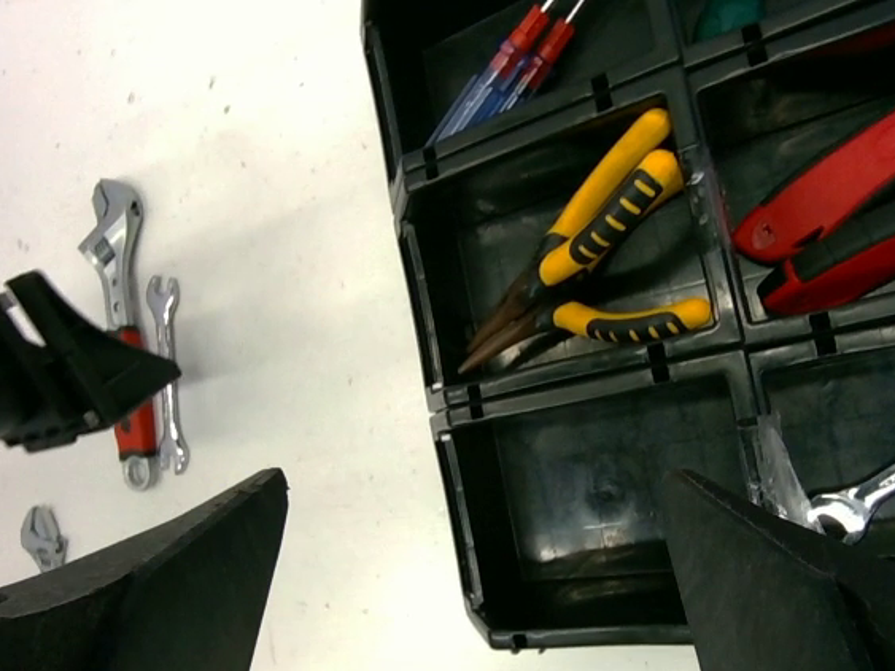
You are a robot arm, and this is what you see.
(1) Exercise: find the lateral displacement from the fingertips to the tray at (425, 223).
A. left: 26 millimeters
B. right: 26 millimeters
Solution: A.
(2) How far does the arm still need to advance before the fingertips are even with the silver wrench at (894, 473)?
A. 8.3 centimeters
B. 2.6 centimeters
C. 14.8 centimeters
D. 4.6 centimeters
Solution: A.
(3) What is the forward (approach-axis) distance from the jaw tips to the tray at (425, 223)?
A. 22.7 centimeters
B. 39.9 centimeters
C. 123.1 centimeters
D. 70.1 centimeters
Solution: A.
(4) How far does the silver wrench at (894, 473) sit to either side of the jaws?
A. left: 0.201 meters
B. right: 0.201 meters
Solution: B.
